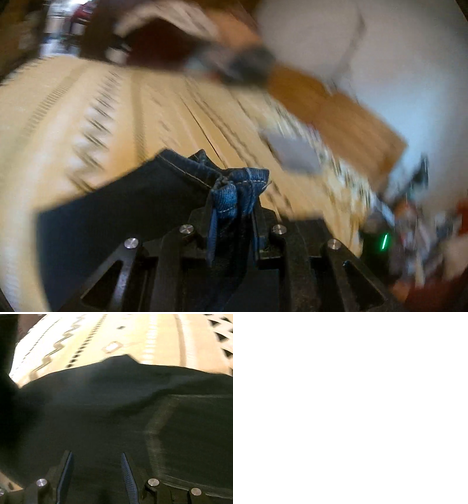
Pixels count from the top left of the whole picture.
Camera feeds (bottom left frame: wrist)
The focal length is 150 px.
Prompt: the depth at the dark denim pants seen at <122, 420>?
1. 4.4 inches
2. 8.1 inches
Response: 2.

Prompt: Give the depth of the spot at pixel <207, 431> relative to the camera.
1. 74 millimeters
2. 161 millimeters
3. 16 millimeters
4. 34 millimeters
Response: 2.

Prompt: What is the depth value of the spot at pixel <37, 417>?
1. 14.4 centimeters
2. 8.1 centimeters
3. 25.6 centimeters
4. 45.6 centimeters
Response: 3.

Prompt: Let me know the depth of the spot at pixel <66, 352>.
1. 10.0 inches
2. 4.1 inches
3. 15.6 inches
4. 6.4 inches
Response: 3.

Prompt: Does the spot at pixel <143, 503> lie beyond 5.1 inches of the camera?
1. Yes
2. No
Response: 2.

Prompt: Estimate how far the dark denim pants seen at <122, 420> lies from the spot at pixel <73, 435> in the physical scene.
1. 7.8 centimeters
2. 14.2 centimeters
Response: 1.

